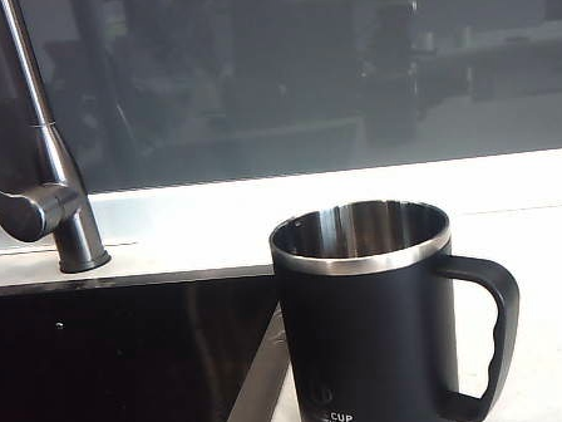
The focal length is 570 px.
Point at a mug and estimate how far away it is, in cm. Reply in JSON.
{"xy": [363, 344], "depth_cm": 24.1}
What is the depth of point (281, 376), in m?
0.352
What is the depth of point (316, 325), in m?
0.244
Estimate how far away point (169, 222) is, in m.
0.628
